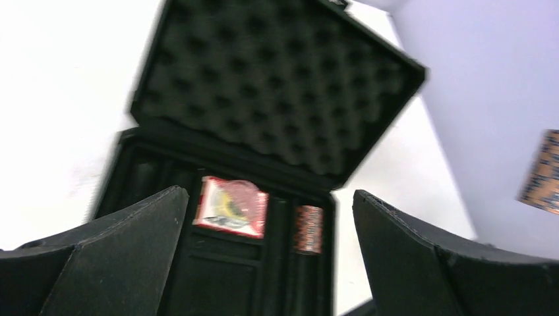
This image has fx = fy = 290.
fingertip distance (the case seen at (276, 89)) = 23.1 cm
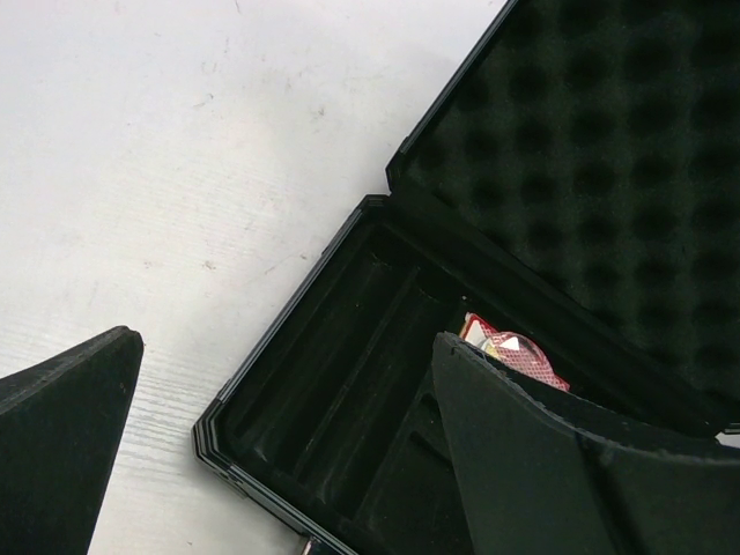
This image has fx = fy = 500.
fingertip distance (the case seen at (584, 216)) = 28.8 cm
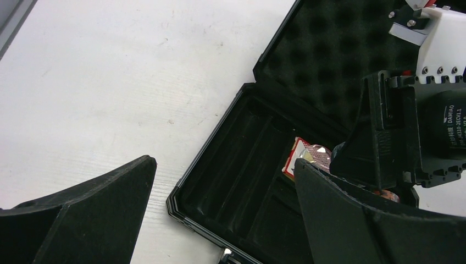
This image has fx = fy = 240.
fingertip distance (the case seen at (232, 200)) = 17.4 cm
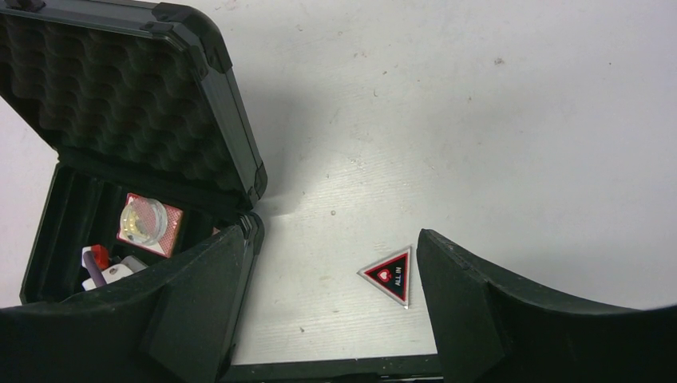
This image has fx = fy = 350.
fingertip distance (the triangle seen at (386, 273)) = 27.5 cm
